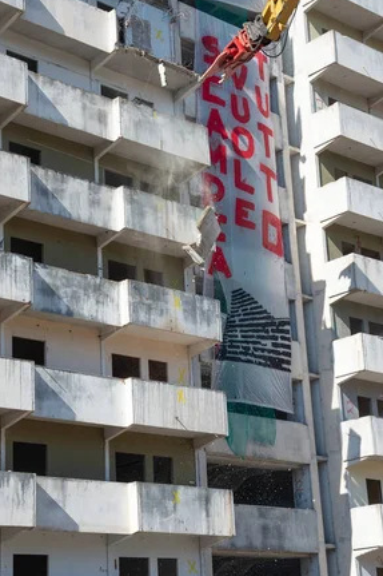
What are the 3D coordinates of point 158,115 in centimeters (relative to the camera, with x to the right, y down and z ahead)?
(-109, -562, 3905)

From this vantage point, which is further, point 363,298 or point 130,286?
point 363,298

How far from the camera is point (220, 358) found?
3976 cm

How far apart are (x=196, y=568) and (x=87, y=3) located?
60.9ft

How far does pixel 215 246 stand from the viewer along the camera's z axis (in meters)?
41.1

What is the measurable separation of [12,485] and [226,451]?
1007 centimetres

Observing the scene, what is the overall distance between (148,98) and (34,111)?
6.05 m

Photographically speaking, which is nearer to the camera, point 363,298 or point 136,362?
point 136,362

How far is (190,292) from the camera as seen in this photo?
39.3 meters

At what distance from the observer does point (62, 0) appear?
37910 mm

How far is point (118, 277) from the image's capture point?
38310 millimetres

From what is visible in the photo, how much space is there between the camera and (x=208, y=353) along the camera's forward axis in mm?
40007

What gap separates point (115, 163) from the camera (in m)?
39.5

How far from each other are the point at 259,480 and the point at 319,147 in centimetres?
1285

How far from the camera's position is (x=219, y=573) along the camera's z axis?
40684 millimetres

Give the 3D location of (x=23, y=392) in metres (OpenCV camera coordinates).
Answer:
(-4.47, 2.77, 31.82)

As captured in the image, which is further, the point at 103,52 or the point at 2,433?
the point at 103,52

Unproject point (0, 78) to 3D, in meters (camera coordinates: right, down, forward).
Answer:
(-5.55, -6.09, 34.76)

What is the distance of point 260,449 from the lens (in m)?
39.9

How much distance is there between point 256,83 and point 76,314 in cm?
1423

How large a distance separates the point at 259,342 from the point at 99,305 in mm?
7373
